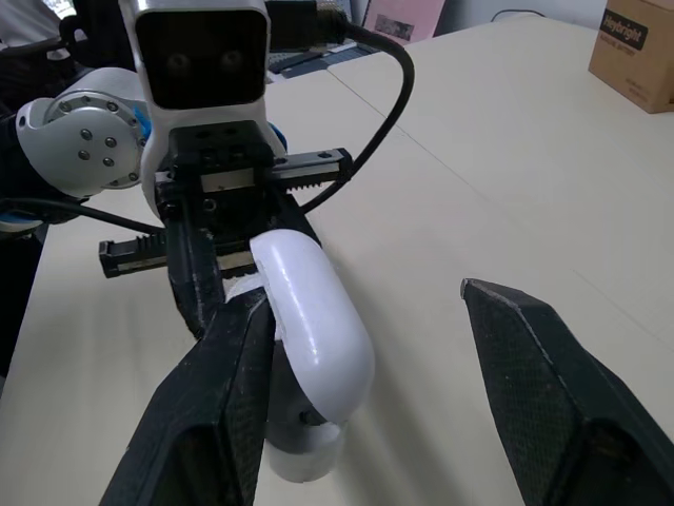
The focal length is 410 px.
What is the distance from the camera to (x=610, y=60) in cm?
47.4

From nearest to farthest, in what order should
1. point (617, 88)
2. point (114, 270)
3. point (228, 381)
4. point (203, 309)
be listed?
point (228, 381)
point (203, 309)
point (114, 270)
point (617, 88)

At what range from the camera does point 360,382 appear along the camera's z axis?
7.9 cm

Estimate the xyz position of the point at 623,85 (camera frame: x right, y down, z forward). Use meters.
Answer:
(0.320, -0.190, 0.457)

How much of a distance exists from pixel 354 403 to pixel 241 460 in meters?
0.023

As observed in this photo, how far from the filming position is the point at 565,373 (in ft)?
0.206

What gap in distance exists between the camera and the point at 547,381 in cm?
6.5

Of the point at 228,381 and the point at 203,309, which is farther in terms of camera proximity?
the point at 203,309

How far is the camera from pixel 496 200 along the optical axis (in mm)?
354

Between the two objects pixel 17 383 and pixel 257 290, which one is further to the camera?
pixel 17 383

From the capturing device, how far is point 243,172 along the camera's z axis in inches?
6.11

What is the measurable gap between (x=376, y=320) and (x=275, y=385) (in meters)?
0.195

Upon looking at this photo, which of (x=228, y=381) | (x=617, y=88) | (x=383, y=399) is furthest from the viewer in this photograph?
(x=617, y=88)

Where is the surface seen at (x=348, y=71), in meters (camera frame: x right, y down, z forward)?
(0.014, -0.282, 0.629)

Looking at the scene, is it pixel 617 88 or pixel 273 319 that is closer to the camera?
pixel 273 319

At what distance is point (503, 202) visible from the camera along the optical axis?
35.1 centimetres

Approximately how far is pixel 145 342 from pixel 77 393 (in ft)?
0.169

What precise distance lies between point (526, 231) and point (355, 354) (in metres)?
0.284

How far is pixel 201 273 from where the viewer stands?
119mm

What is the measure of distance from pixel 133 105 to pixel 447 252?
229 millimetres

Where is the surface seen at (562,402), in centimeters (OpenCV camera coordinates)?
(3.4, 2.2, 6.1)

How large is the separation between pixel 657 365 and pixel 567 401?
0.226 m

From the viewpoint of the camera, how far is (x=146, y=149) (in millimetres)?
171
